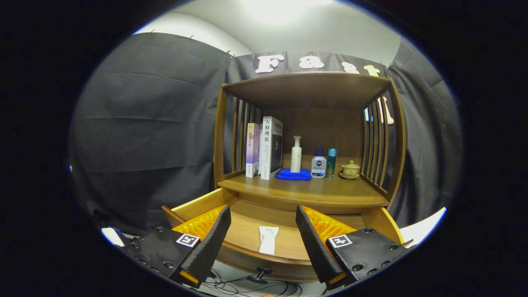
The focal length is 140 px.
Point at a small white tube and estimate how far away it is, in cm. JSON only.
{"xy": [268, 231], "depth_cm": 31.8}
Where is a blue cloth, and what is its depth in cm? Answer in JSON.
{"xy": [285, 174], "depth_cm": 51.8}
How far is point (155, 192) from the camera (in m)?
0.616
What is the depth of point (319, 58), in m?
1.063
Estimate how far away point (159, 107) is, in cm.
62.5
